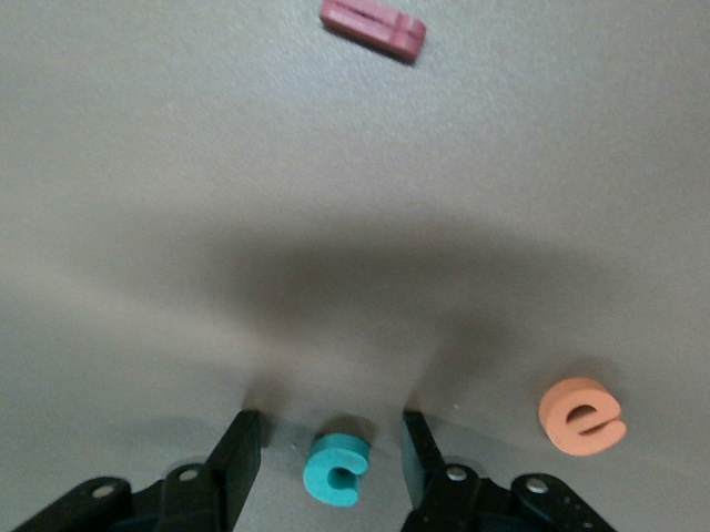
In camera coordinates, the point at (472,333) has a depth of 141 mm.
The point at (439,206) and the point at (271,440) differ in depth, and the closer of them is the point at (439,206).
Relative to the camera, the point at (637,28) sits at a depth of 116 mm.
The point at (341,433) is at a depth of 153 mm.
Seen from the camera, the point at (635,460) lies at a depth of 152 mm.
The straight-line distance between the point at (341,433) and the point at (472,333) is 59 mm.
